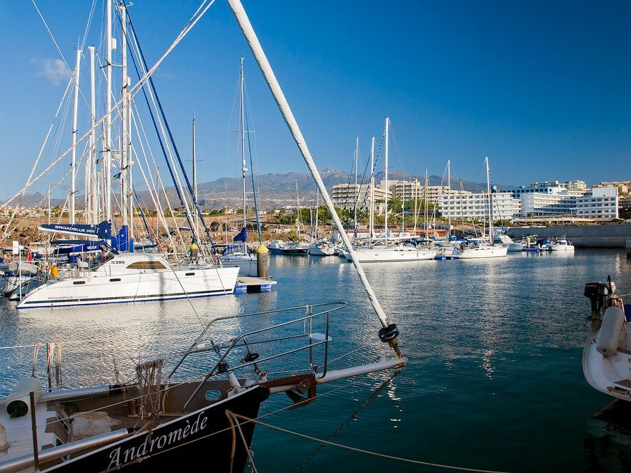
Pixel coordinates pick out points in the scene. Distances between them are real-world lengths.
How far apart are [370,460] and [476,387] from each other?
4.82m

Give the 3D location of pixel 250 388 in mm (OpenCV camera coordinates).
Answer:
(-907, 2114, 6991)

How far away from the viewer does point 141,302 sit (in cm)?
2787

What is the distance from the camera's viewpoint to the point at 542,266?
5382cm

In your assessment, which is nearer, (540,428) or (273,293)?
(540,428)

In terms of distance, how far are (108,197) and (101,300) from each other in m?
5.72

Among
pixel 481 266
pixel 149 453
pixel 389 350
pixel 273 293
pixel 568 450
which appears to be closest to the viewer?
pixel 149 453

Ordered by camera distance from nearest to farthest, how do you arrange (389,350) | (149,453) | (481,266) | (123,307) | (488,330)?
1. (149,453)
2. (389,350)
3. (488,330)
4. (123,307)
5. (481,266)

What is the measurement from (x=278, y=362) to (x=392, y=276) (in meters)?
30.7

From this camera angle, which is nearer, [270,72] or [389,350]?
[270,72]

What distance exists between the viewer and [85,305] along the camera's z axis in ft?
88.1

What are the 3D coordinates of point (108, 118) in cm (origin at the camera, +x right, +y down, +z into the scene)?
(-1185, -674, 2897)

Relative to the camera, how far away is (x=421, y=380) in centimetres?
1323

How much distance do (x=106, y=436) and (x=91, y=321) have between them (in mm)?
18570

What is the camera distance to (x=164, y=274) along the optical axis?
28.1 meters

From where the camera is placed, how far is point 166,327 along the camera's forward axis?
69.9ft

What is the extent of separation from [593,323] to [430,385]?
4.93 meters

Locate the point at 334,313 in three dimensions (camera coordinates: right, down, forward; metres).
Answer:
(0.90, 3.67, 23.88)

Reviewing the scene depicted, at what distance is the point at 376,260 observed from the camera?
62653 mm

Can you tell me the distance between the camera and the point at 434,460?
8.80 metres

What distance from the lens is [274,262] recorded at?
6671cm

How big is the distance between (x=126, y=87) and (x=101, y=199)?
31.7 feet

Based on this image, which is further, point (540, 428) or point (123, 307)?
point (123, 307)
